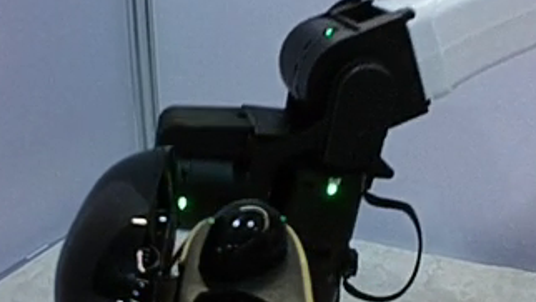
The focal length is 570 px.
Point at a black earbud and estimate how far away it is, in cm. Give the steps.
Location: (247, 247)
Edge pixels: (203, 246), (285, 234)
Size in the image = √((285 − 203)² + (246 − 234)²) = 83 px
Physical size ≈ 1.4 cm
Depth = focal length × physical size / size in the image = 570 × 1.4 / 83 = 9.6 cm
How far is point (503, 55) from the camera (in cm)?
30.1
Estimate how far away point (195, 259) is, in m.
0.09
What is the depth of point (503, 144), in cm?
70.1
